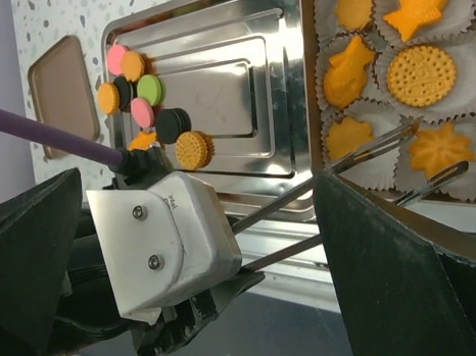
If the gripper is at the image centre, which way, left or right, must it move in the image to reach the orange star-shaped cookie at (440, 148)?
Right
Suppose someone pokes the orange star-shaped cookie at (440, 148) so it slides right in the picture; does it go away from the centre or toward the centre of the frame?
Away from the centre
